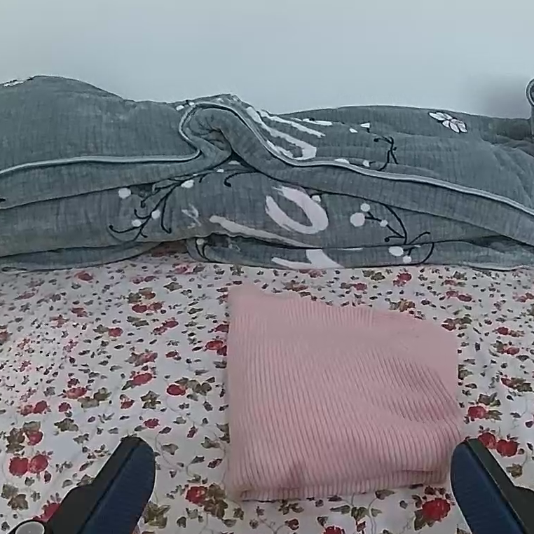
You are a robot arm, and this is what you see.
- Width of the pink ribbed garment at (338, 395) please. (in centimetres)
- I'd put it at 19.5cm.
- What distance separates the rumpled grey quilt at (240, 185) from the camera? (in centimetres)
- That's 60.8cm.
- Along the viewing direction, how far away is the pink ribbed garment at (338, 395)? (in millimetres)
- The pink ribbed garment at (338, 395) sits about 344mm away.
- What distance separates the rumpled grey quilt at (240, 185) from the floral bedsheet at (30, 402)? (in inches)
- It comes to 16.2in.
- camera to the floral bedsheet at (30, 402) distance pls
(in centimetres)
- About 38.6cm.
